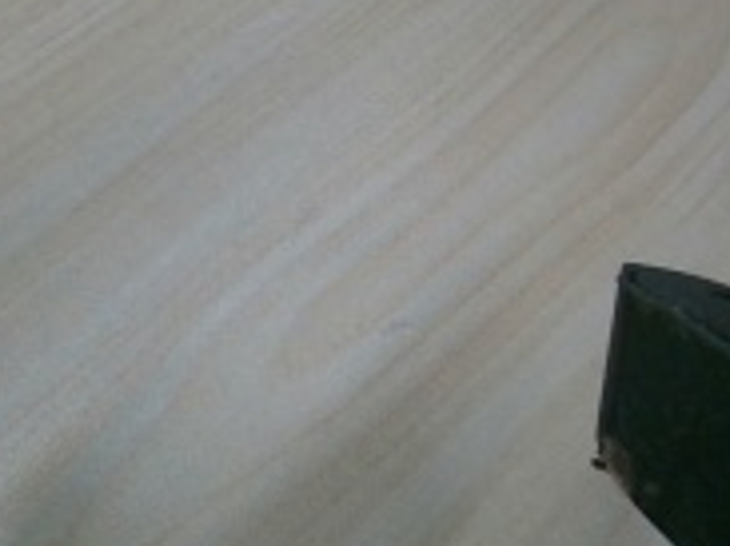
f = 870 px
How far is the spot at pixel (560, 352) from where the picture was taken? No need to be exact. About 0.14 meters from the camera.
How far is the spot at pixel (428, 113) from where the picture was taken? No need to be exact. About 0.16 meters from the camera.
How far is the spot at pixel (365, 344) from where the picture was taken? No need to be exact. About 0.14 meters from the camera.
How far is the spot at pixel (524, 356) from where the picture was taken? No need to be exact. About 0.14 meters from the camera.
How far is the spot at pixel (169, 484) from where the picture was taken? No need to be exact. About 0.12 meters from the camera.
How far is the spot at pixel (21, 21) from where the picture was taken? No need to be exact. About 0.15 meters from the camera.
